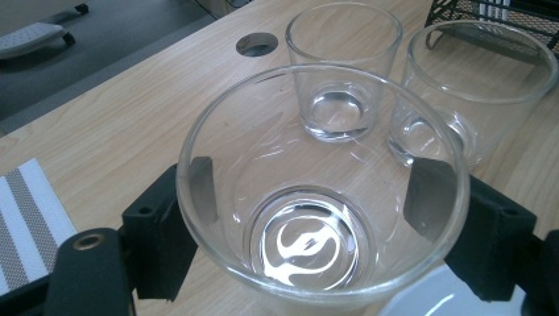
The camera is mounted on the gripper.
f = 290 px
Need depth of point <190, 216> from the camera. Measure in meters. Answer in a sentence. Seen from the camera, point <190, 216> lies at a depth of 0.068 meters.
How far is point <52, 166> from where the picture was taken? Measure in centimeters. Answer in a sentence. From where the picture was taken, point <52, 166> is about 24.8 centimeters away.
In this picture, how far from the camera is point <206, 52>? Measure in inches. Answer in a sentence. From the viewpoint of this photo, point <206, 52> is 13.0 inches away.
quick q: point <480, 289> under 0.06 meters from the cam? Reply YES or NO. NO
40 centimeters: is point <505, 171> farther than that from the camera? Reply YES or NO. NO
